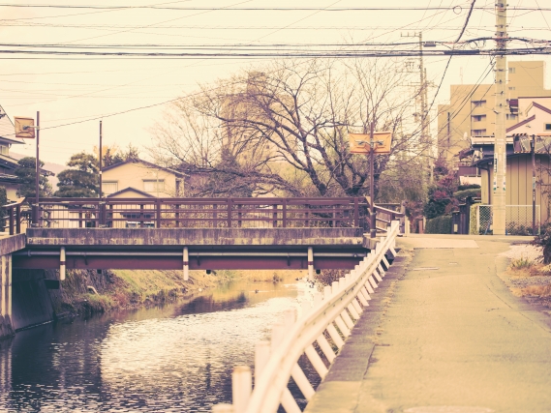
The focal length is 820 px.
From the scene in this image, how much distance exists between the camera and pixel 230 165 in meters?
36.8

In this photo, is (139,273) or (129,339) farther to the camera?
(139,273)

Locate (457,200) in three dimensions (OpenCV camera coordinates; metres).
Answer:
(13.77, -0.44, 61.95)

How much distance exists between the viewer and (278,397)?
6.67 m

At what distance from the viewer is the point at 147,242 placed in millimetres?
29924

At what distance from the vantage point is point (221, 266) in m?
30.6

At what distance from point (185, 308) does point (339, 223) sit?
1090 centimetres

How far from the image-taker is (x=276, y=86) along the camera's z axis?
119 ft

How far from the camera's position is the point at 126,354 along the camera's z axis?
93.7 ft

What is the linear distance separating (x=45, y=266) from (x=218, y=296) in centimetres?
2064

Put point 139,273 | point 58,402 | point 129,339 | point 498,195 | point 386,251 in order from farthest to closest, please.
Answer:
point 139,273, point 498,195, point 129,339, point 386,251, point 58,402

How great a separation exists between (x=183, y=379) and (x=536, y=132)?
133 ft

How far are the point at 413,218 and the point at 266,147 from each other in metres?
32.1

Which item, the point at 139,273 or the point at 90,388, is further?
the point at 139,273

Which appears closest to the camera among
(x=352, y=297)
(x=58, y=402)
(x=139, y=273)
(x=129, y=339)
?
(x=352, y=297)

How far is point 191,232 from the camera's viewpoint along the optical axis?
29460mm

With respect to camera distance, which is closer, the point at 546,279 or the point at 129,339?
the point at 546,279

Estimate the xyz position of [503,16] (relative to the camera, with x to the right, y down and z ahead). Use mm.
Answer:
(9991, -8333, 35967)

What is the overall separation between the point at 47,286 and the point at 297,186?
12.5 meters

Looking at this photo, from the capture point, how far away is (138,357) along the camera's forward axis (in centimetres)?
2792

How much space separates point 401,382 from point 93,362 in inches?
762

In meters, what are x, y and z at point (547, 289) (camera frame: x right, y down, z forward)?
(6.56, 2.01, 19.74)

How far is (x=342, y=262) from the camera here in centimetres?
3010
